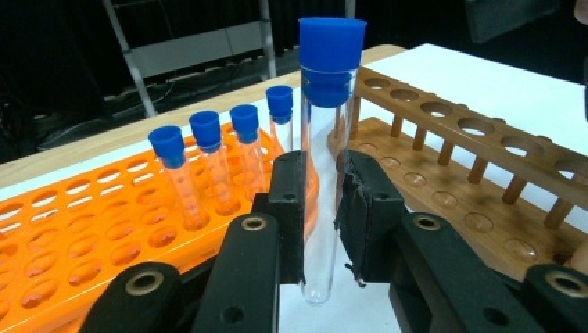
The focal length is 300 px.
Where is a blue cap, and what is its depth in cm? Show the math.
Pixel: (165, 139)
Edge pixels: (161, 128), (180, 165)
Size in pixels = sqrt((180 - 161)^2 + (165 - 128)^2) = 42 px
Actual size ≈ 2.2 cm
Depth = focal length * actual size / size in pixels = 300 * 2.2 / 42 = 15.7 cm
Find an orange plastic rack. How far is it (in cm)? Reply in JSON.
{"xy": [94, 224], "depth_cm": 20.2}
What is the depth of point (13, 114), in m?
1.414
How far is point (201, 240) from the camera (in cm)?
18.9
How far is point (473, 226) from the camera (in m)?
0.222
